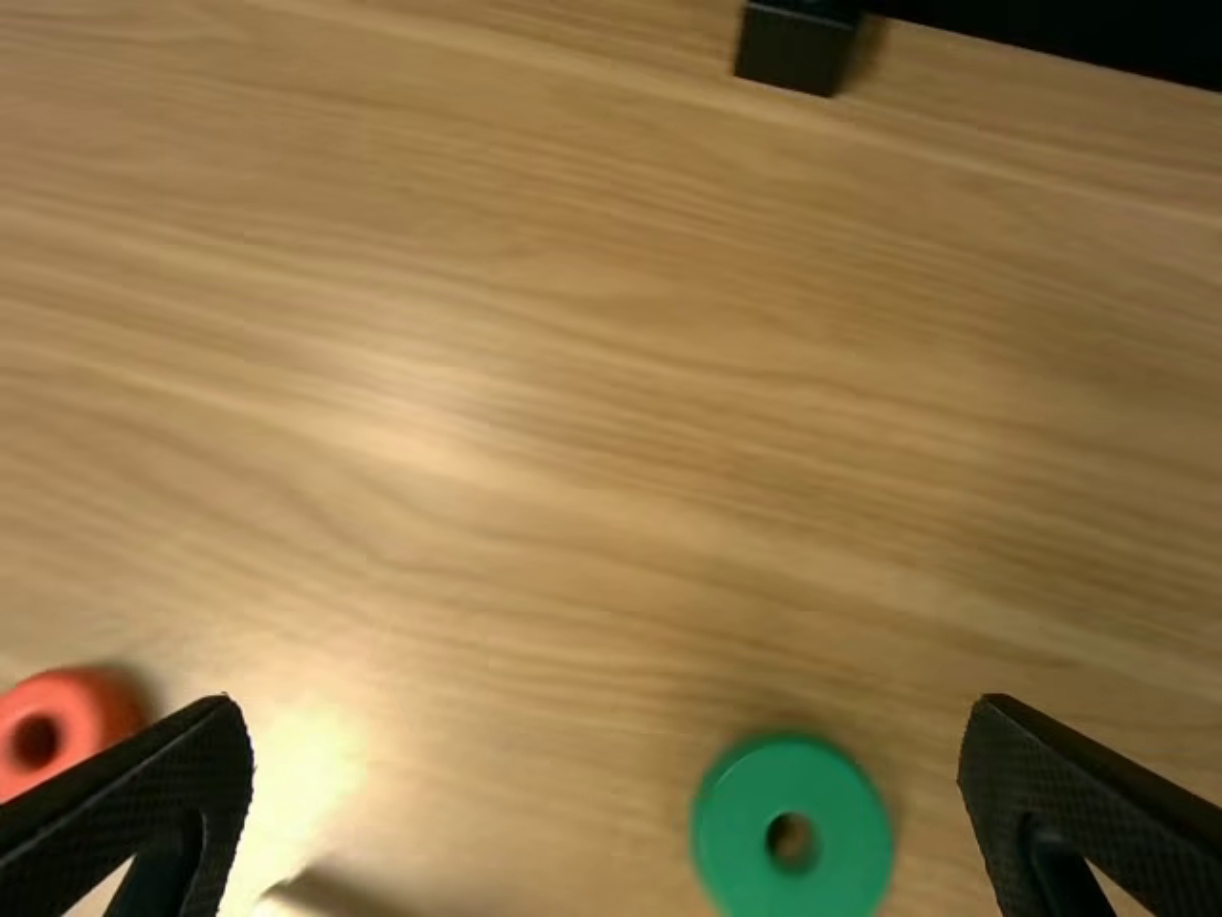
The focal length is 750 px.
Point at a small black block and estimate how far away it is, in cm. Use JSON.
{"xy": [795, 42], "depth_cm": 27.7}
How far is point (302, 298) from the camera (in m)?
0.278
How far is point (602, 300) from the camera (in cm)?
27.4
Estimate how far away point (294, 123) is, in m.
0.299
